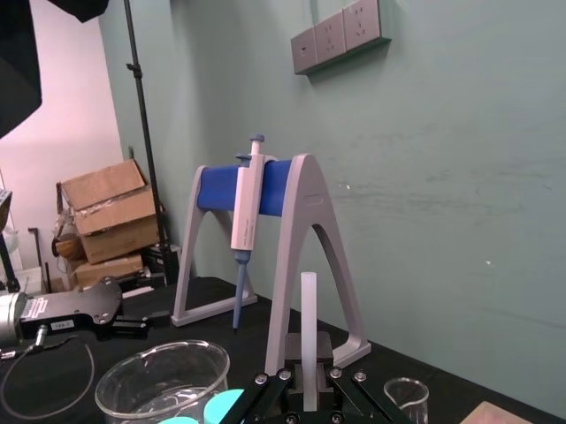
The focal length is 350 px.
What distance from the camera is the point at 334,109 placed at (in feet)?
2.699

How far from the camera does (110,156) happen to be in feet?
7.875

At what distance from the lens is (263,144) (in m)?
1.061

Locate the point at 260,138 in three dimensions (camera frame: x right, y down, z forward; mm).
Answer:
(-32, -99, 434)

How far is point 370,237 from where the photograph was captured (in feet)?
2.635

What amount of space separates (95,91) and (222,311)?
2.271 meters

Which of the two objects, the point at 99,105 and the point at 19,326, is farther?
the point at 99,105

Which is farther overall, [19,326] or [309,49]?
[309,49]

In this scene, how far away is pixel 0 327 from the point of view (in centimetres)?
34.2

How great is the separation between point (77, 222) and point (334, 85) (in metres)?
1.383

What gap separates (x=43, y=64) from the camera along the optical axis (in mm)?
2152

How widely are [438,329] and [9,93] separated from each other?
137.4 centimetres

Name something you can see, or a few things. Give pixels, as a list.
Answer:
- stirring rod [309, 331]

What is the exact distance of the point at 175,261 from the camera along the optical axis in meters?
1.627

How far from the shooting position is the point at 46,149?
2197 mm

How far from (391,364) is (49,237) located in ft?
8.113

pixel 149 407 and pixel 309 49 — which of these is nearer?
pixel 149 407

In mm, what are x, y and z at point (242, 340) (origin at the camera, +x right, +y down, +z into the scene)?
(-68, 190, 537)
